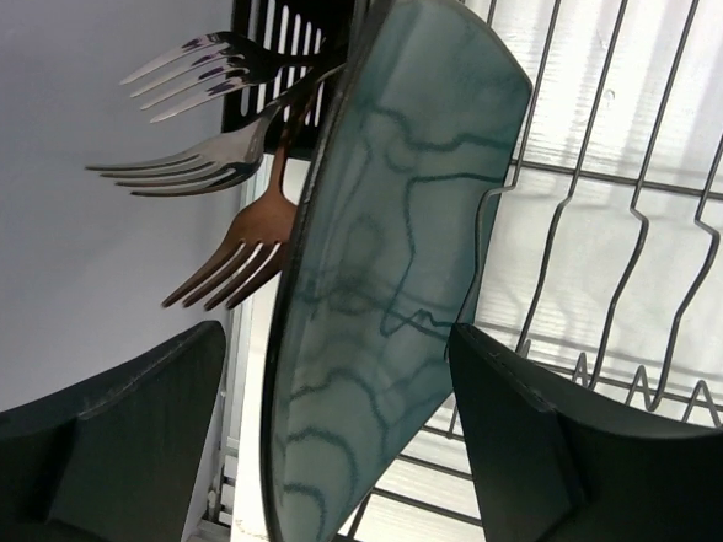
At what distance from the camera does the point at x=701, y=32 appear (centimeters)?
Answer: 24.0
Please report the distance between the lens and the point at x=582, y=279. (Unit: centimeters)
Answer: 28.0
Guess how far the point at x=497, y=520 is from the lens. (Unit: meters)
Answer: 0.102
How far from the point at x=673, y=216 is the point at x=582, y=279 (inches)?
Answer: 2.2
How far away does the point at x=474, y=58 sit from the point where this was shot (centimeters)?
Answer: 14.4
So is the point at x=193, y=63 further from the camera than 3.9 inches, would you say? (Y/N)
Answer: Y
